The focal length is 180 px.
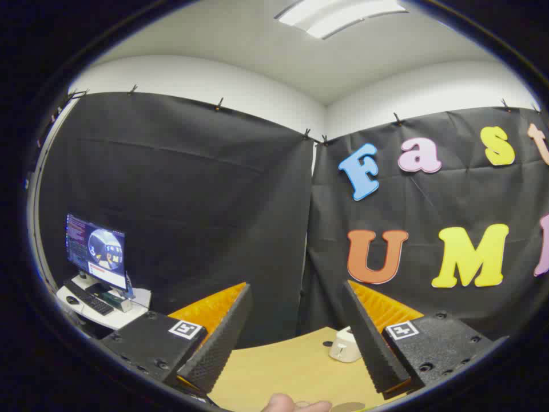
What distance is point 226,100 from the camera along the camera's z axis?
49.99 inches

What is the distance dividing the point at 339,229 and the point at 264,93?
1580 millimetres

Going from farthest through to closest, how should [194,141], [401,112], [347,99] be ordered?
[347,99] → [401,112] → [194,141]

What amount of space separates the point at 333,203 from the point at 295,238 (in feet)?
1.038

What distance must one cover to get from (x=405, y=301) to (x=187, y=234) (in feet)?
3.333

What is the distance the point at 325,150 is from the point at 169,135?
1023 millimetres

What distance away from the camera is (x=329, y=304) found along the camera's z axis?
837 millimetres

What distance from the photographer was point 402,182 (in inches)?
28.45

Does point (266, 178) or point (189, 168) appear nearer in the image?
point (189, 168)

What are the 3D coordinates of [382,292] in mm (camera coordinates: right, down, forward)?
(473, 451, 636)

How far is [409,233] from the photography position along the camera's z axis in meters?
0.632

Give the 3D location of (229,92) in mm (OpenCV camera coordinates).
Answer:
(-445, -1150, 1295)

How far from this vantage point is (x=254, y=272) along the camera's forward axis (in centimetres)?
86.5

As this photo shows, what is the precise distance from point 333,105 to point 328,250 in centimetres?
180.0

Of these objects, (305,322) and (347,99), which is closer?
(305,322)

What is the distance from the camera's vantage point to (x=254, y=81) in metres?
1.446

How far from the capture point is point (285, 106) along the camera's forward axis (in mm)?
1565

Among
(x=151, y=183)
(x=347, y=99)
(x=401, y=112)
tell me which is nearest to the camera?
(x=151, y=183)

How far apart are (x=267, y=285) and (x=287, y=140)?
999 millimetres

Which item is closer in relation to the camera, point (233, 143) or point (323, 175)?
point (233, 143)

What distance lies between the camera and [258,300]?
836 mm

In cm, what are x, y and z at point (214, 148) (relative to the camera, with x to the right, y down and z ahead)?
(-31.5, -33.7, 87.3)

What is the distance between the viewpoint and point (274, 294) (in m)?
0.880
